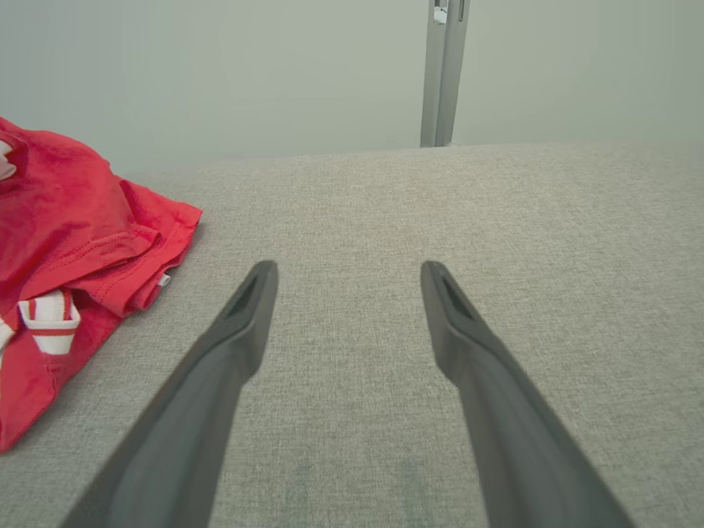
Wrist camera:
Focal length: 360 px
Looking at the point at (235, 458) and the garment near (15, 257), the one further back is the garment near (15, 257).
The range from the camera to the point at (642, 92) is 70 cm.
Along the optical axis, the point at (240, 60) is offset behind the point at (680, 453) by 46 cm.
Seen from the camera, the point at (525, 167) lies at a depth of 36 cm.
